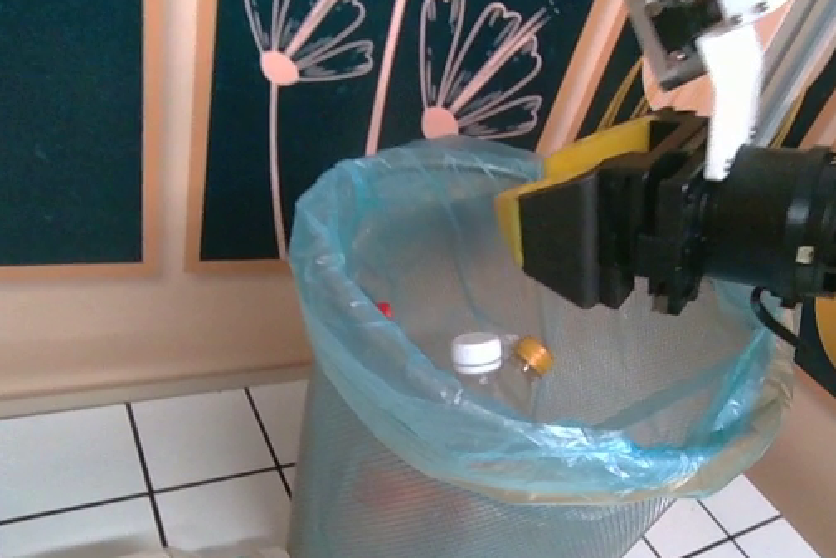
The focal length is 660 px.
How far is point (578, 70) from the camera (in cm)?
59.8
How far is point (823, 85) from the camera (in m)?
0.689
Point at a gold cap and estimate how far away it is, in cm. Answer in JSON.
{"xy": [531, 356], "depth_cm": 49.2}
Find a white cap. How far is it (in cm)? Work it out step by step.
Location: (476, 352)
Opposite edges: (452, 354), (503, 354)
Size in pixels = 503 - 452 = 51 px
True size ≈ 3.2 cm
Depth = focal length · true size / size in pixels = 660 · 3.2 / 51 = 41.4 cm
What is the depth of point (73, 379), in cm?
55.6
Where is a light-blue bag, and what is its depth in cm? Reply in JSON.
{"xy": [438, 412], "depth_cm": 25.0}
